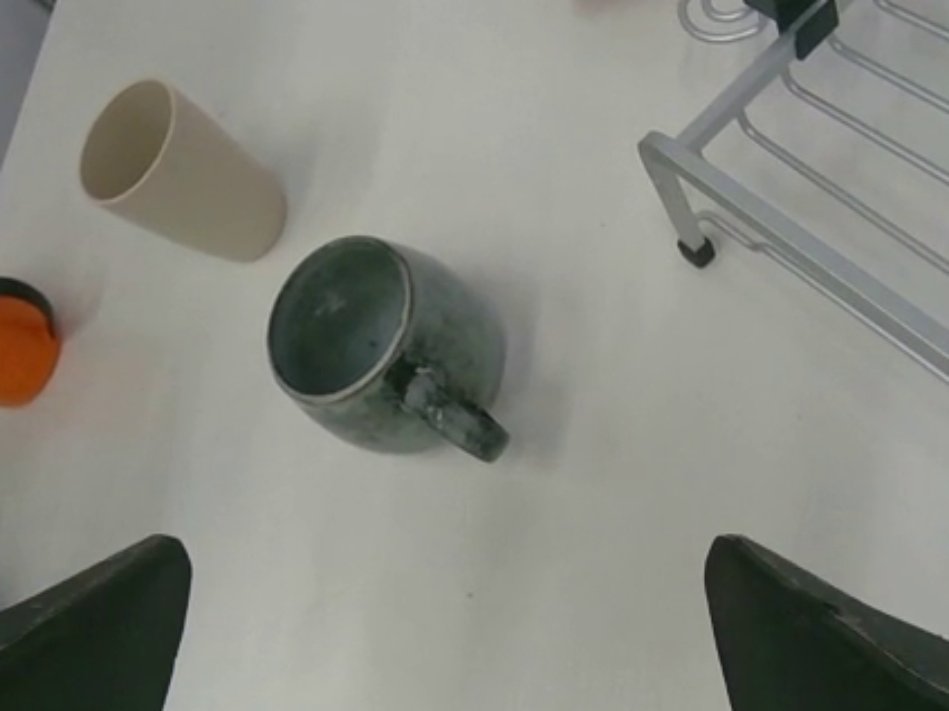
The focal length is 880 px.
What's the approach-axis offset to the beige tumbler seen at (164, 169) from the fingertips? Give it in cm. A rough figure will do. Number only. 33
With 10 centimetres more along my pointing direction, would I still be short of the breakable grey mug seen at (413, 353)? yep
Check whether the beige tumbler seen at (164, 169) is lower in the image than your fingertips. nope
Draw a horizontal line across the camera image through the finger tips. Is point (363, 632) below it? yep
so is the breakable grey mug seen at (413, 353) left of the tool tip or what yep
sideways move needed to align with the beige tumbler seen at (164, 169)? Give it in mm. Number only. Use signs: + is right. -155
